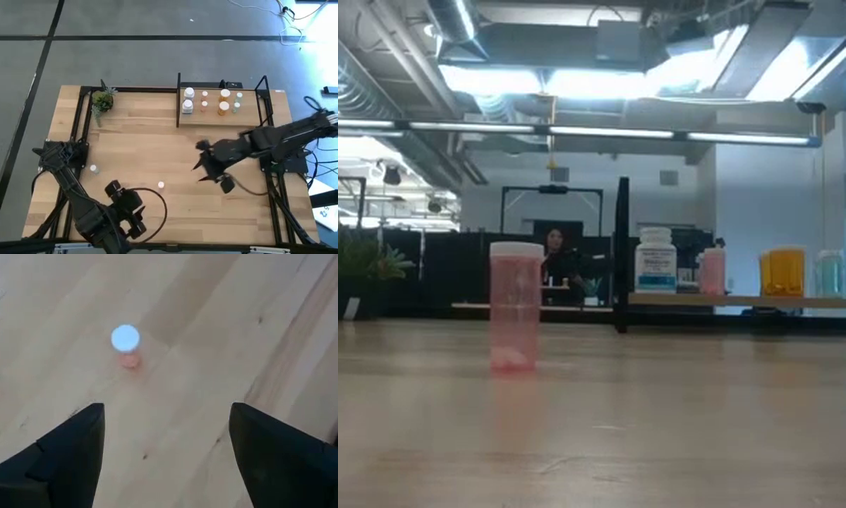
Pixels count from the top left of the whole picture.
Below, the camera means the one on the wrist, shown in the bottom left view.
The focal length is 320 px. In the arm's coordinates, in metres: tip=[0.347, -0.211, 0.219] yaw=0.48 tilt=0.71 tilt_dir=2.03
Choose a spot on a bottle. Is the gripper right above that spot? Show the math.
Bottle: at (126, 347)
Where the gripper would land: (144, 464)
Gap right in the picture ≈ -0.017 m
Gap up in the picture ≈ 0.101 m
Picture right, in the arm's axes = (cos(yaw), sin(yaw)) = (cos(0.48), sin(0.48)) = (0.887, 0.462)
Picture up, in the arm's axes = (-sin(yaw), cos(yaw)) = (-0.462, 0.887)
Move = gap right × picture right + gap up × picture up = -0.017 × (0.887, 0.462) + 0.101 × (-0.462, 0.887) = (-0.062, 0.082) m
New position = tip + move = (0.347, -0.211) + (-0.062, 0.082) = (0.285, -0.129) m
Distance to move = √((-0.062)² + 0.082²) = 0.103 m
Lined up (within 0.02 m)? 0.103 ≥ 0.02, so no
